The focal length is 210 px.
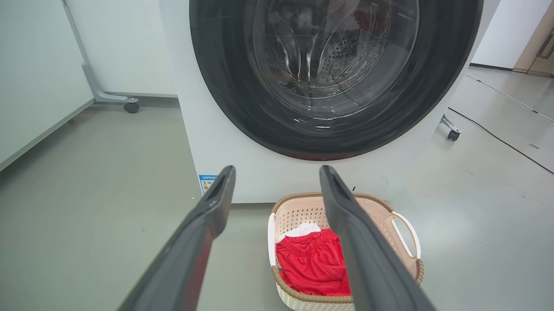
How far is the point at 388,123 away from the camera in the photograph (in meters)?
0.465

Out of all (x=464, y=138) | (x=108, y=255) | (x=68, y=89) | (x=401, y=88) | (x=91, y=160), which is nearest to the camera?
(x=401, y=88)

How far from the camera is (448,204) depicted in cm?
77.2

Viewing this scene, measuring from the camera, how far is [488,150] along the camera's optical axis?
1130 mm

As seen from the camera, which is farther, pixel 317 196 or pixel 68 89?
pixel 68 89

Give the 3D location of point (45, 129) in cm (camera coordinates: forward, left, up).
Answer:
(84.9, 100.4, 15.9)

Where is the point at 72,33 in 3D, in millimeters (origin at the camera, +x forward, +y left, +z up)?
(927, 982, 635)

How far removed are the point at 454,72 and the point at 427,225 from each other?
50.3cm

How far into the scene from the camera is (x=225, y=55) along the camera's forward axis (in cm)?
36.4

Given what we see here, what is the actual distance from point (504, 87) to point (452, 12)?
101.26 inches

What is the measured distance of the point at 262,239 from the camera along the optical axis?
59.2 centimetres

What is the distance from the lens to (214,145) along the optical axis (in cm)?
51.4

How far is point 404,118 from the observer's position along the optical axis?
1.495ft

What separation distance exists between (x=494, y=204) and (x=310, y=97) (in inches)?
35.78

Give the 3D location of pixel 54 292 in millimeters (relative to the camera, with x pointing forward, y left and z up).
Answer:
(428, 496, -281)

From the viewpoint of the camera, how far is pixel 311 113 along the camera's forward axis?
464 millimetres

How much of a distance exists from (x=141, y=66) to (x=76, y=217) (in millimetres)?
858

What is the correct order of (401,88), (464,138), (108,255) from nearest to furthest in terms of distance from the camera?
(401,88), (108,255), (464,138)

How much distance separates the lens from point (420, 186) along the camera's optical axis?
0.833m

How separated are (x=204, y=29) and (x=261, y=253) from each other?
517 mm

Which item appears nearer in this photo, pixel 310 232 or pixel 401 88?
pixel 401 88

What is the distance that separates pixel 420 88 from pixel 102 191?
3.099 ft
